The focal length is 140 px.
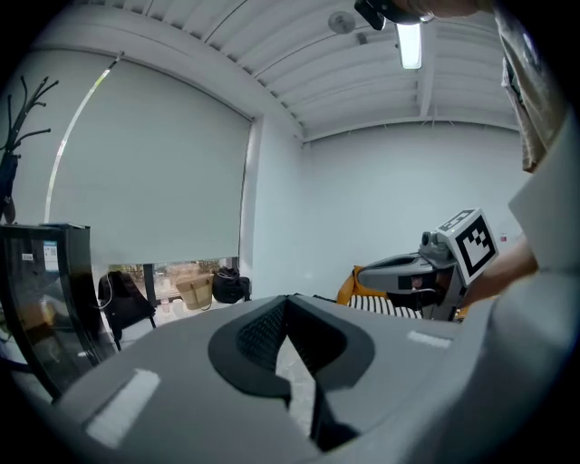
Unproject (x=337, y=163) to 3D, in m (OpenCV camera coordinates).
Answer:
(0.791, -1.081, 2.041)

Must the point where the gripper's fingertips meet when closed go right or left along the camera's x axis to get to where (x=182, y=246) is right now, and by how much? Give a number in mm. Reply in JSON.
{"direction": "left", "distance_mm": 942}

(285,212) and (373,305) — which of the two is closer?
(373,305)

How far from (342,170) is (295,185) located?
0.78 m

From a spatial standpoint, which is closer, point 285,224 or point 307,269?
point 285,224

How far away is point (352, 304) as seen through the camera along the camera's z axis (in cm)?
132.0

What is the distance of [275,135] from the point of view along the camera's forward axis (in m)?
1.67

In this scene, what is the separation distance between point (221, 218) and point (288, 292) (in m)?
1.44

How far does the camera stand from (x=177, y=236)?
3.245ft

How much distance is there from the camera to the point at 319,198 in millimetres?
2195

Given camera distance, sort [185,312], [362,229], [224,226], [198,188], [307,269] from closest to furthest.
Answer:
1. [185,312]
2. [198,188]
3. [224,226]
4. [362,229]
5. [307,269]

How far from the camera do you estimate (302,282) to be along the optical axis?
89.63 inches

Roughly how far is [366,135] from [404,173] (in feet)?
2.83

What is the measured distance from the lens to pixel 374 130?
169.9 centimetres

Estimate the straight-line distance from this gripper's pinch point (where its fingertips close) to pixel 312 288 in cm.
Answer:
230.7

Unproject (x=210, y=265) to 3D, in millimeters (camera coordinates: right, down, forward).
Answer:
(-938, 435, 1490)

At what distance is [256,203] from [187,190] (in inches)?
27.73

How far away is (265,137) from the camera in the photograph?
1529 mm

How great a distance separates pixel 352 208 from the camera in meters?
1.91

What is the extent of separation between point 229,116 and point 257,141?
48.7 cm

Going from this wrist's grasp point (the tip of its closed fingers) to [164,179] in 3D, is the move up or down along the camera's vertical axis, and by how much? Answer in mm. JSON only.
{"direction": "up", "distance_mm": 468}

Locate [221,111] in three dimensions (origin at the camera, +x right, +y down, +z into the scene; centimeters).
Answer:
(-78.7, -139.2, 120.9)

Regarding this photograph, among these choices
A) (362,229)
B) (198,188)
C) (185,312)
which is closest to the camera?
(185,312)

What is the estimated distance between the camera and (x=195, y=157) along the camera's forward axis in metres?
1.07

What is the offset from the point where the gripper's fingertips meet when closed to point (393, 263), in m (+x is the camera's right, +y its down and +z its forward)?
(0.147, -0.004, 0.062)

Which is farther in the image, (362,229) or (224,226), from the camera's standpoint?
(362,229)

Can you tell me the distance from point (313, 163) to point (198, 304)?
8.372 ft
